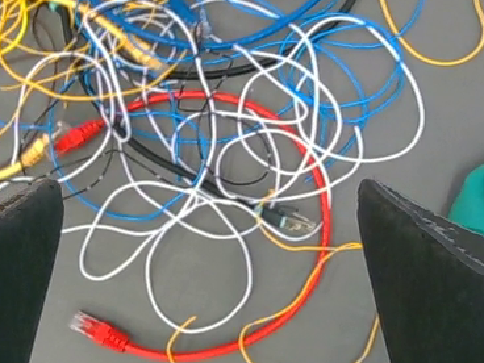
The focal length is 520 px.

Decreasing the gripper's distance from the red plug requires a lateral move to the left.
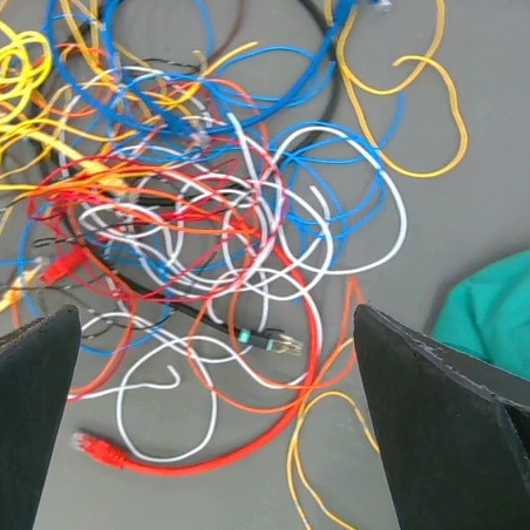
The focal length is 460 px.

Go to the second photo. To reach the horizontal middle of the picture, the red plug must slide right.
